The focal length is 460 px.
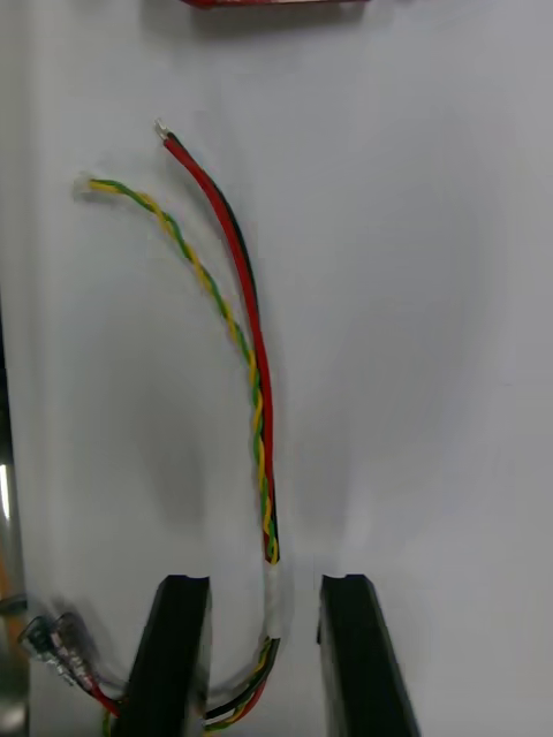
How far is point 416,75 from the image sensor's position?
8.4 cm

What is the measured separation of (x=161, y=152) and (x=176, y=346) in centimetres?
4.0

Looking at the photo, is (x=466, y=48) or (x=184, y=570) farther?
(x=184, y=570)

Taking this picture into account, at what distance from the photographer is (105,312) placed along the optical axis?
0.102m

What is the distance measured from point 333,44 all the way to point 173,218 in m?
0.045

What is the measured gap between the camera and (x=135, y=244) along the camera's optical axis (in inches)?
3.82

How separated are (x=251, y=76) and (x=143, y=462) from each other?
8.8 centimetres

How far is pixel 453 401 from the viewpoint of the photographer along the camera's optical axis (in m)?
0.103

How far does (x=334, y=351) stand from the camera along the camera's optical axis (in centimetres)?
10.1

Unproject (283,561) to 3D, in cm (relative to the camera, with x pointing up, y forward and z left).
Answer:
(-5.0, 11.8, -0.4)

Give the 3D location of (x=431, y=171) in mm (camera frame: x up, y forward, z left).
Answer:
(39, 89, -32)

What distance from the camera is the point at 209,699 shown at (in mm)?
134

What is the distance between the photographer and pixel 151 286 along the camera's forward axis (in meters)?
0.099

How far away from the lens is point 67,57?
0.287 ft

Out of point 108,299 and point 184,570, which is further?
point 184,570

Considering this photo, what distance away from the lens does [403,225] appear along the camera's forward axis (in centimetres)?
9.2

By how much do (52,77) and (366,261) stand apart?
2.86 inches

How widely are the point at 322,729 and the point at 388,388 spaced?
0.109m

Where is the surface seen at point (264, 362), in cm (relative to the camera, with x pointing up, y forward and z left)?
(0.1, 10.0, 0.1)

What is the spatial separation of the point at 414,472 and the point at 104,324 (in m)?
0.080

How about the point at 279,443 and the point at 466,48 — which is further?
the point at 279,443
